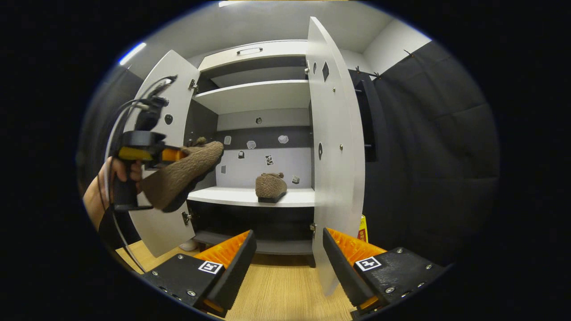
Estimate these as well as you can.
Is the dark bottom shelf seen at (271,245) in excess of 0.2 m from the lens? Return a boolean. True
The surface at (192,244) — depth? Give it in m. Approximately 0.410 m
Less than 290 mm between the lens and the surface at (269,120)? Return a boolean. False
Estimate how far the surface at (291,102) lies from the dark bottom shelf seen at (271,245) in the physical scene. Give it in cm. Approximately 65.2 cm
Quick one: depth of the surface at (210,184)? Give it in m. Approximately 0.634 m
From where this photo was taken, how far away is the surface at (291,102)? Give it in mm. Approximately 571 mm
